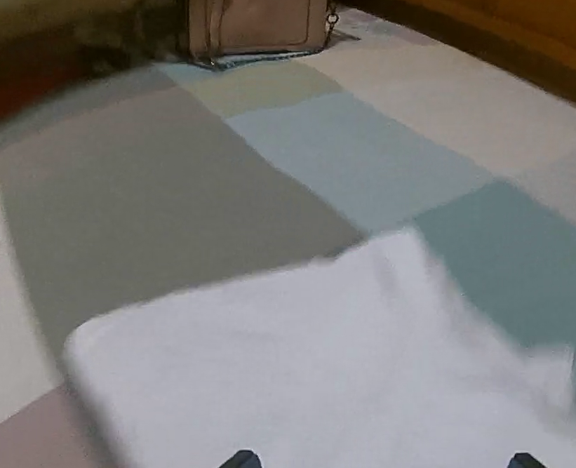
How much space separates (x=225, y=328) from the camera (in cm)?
30.3

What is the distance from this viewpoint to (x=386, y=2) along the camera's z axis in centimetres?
95.9

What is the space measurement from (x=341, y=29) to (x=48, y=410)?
0.782m

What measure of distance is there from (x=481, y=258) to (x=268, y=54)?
19.13 inches

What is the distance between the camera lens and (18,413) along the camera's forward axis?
0.269 m

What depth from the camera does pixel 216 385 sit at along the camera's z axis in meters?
0.264

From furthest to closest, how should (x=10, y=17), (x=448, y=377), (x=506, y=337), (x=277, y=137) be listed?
(x=10, y=17)
(x=277, y=137)
(x=506, y=337)
(x=448, y=377)

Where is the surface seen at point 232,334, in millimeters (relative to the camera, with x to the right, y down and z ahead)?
(-32, 56, 298)

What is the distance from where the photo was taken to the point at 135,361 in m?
0.271

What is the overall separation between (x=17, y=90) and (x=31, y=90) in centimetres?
2.1

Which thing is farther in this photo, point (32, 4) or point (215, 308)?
point (32, 4)

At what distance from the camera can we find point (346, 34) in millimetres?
841

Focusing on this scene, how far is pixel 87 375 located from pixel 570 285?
13.32 inches

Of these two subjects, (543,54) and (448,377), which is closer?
(448,377)

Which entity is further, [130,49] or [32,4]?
[130,49]

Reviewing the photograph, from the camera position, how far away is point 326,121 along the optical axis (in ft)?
1.824

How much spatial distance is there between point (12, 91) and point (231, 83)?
0.309 meters

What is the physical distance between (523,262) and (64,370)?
33.4 cm

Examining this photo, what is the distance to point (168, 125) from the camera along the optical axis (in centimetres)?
54.5

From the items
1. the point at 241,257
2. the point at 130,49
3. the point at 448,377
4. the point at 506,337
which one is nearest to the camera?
the point at 448,377

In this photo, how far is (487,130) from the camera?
0.568 meters

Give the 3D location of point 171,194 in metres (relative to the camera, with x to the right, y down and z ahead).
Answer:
(-0.099, -0.035, 0.441)

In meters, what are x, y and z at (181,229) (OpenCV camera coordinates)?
(-0.082, -0.006, 0.402)
